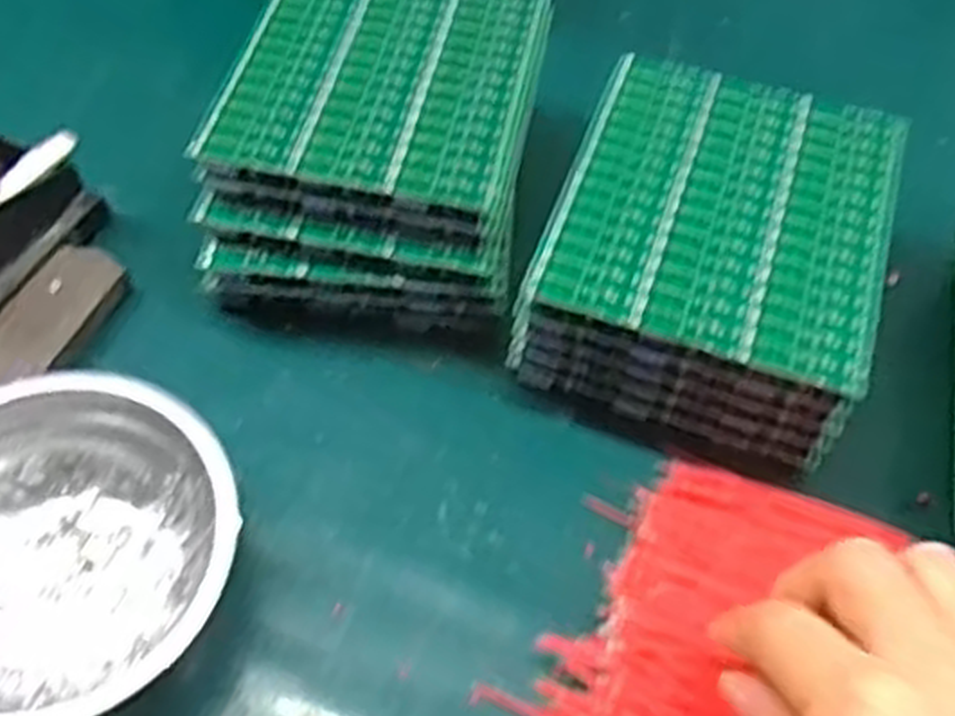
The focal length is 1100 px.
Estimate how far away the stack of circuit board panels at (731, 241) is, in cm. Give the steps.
Opposite edges: (778, 88), (665, 430)
Real size ≈ 15.3 cm
Apparent size = √((778 - 665)² + (430 - 88)²) = 360 px
Distance from the camera = focal length · real size / apparent size = 1100 · 15.3 / 360 = 46.8 cm
